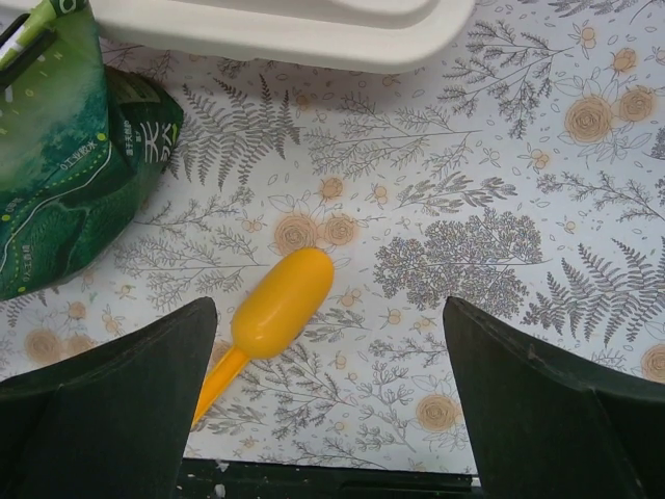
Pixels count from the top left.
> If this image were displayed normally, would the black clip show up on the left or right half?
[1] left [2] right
[1]
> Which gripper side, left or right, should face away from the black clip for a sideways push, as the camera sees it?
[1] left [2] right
[2]
